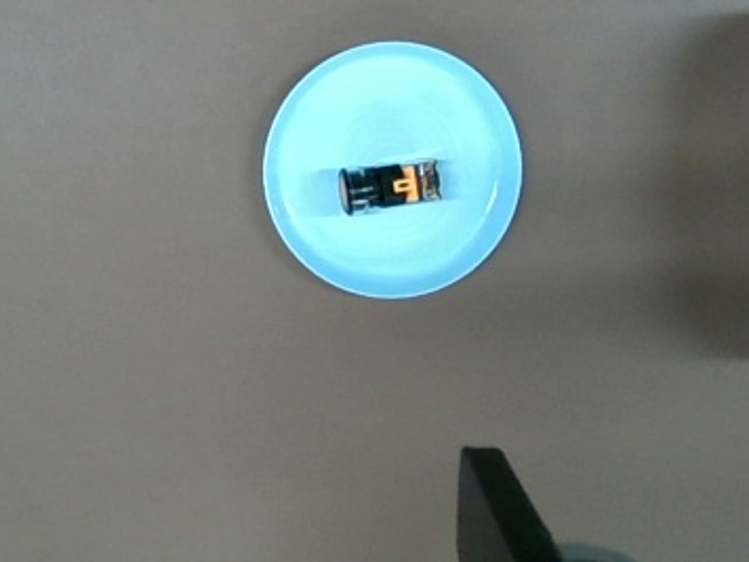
Query: How much should the claw move across and up or down to aim at the switch seen at x=390, y=186 in millimeters?
Result: Shift 94 mm right and 24 mm up.
Query: How far to go forward till I'm level with the switch seen at x=390, y=186 in millimeters?
Result: 413 mm.
